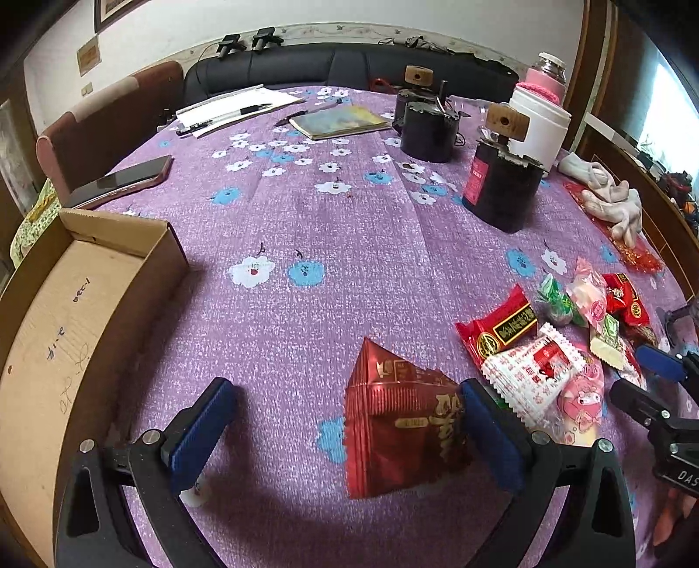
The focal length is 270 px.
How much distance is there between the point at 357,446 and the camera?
0.075m

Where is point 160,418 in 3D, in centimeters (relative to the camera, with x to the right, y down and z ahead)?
(-9.1, 5.7, 9.9)

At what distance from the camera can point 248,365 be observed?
119 mm

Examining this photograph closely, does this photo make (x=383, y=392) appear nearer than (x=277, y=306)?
Yes

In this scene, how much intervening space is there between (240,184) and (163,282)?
119mm

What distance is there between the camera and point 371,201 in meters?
0.187

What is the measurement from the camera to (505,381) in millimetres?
98

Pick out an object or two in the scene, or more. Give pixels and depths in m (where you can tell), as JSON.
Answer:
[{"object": "dark red snack packet", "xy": [399, 420], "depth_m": 0.079}, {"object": "open cardboard box", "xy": [65, 306]}, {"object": "purple flowered desk", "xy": [349, 227], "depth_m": 0.170}]

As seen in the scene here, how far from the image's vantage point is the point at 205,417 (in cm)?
8.0

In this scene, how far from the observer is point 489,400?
0.086 meters

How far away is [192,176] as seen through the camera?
218mm

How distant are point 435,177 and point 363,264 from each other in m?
0.130

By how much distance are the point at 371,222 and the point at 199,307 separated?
120 millimetres

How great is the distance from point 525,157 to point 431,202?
93 millimetres

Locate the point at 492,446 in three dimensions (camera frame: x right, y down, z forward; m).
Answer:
(0.051, 0.050, 0.073)

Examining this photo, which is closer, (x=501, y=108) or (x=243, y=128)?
(x=501, y=108)

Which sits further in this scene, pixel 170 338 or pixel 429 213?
pixel 429 213

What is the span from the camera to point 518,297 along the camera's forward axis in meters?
0.125
